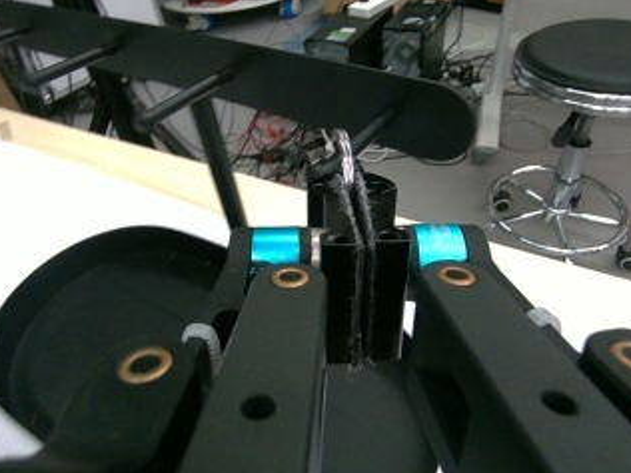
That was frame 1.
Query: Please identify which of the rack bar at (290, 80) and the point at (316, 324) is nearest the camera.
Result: the point at (316, 324)
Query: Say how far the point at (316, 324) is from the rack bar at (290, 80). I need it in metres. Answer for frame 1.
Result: 0.110 m
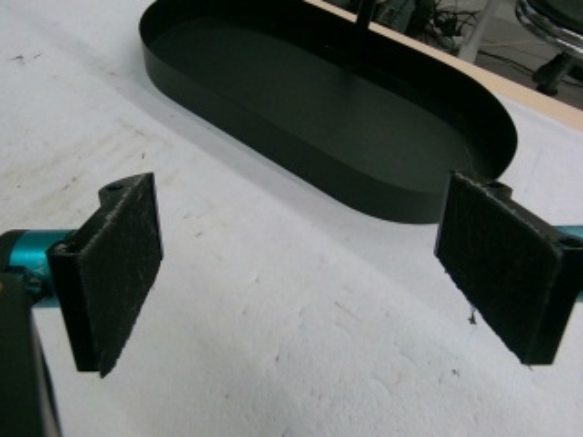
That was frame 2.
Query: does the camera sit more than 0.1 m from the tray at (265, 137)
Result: yep
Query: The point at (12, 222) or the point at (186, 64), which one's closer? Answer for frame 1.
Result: the point at (186, 64)
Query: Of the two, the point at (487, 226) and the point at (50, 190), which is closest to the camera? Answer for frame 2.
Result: the point at (487, 226)
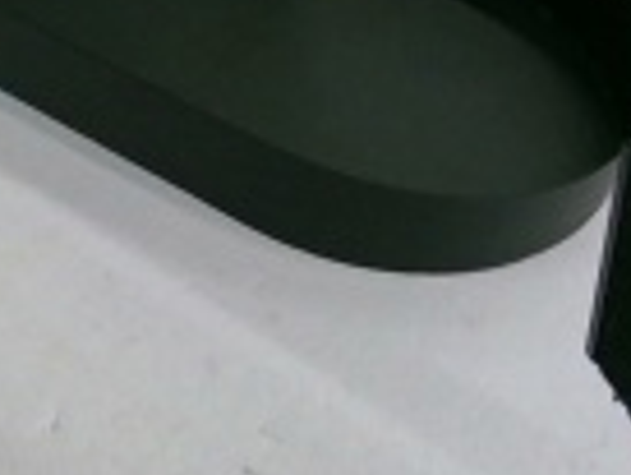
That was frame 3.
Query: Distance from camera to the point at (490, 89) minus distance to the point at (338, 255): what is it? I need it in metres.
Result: 0.061 m
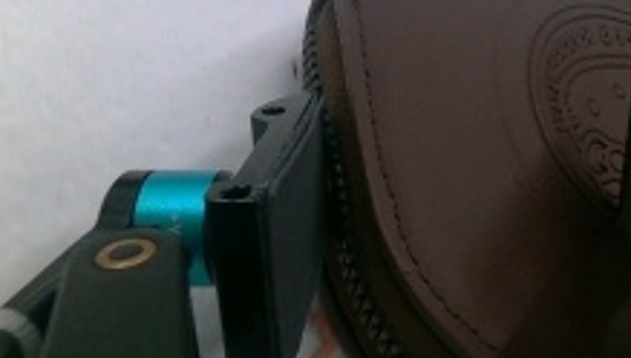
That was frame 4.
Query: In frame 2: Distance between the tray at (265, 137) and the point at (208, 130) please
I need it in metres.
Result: 0.047 m
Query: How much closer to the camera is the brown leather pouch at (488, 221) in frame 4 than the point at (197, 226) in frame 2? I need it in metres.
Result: 0.131 m
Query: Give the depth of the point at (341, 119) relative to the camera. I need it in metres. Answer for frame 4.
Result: 0.099 m
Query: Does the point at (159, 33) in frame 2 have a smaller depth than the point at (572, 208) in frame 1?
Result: yep
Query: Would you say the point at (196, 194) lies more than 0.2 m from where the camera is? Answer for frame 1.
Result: yep
